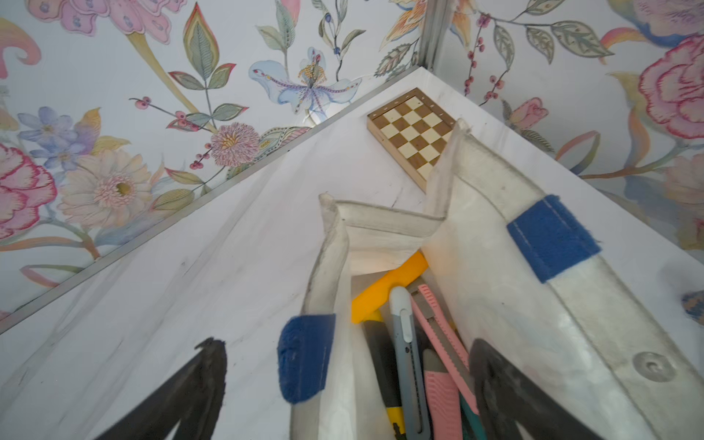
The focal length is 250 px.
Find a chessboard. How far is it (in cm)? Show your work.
Location: (411, 125)
Edges: (392, 156), (443, 110)
Apparent size = √((443 − 392)² + (156 − 110)²) = 69 px
True size ≈ 12.8 cm
Depth = focal length × true size / apparent size = 250 × 12.8 / 69 = 46.4 cm
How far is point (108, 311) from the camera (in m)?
0.37
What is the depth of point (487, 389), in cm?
8.4
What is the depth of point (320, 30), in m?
0.41
